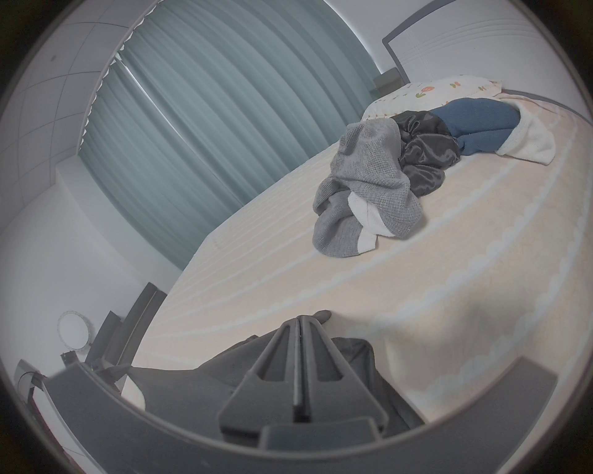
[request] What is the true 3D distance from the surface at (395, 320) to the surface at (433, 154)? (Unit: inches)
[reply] Close to 11 inches.
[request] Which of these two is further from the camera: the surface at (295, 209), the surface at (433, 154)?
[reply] The surface at (295, 209) is further away.
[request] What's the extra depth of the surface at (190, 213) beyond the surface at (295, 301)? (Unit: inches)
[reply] Just about 48 inches.
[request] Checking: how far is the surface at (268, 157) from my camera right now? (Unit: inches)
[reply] The camera is 44 inches from the surface at (268, 157).
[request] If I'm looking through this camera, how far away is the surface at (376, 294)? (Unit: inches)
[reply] I'd say 6 inches.
